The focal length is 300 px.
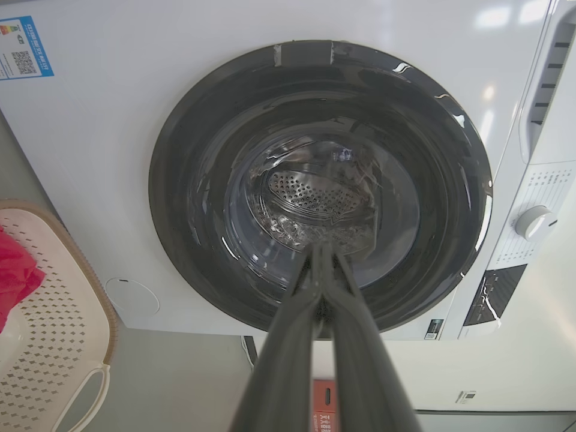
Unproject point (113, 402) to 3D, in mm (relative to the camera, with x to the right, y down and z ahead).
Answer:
(-382, 408, 675)

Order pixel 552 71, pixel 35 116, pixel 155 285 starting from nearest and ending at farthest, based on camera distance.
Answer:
pixel 552 71, pixel 35 116, pixel 155 285

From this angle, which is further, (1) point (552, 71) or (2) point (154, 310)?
(2) point (154, 310)

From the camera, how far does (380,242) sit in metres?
0.48

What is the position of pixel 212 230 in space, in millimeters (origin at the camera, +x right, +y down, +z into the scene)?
(-115, 22, 463)

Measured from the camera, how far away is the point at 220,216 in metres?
0.46

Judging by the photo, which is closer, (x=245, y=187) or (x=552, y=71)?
(x=552, y=71)

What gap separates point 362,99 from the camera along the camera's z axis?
0.33 metres

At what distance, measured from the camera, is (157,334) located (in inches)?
31.71

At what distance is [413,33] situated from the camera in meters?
0.30

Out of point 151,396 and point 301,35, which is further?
point 151,396

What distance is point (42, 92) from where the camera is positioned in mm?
401

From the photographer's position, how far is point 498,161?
1.167ft

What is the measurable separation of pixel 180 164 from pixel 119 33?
0.16 metres

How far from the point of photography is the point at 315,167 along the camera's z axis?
1.427 feet

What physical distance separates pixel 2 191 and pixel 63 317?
20.8cm

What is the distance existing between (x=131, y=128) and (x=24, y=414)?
0.42m

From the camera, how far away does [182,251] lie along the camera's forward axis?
0.47 metres

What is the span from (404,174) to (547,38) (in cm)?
22.2

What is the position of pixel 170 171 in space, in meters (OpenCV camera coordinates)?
(-0.157, -0.059, 0.407)

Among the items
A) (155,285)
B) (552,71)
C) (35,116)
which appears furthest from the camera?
(155,285)

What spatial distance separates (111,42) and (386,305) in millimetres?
534

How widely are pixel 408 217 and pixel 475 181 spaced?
0.11 meters
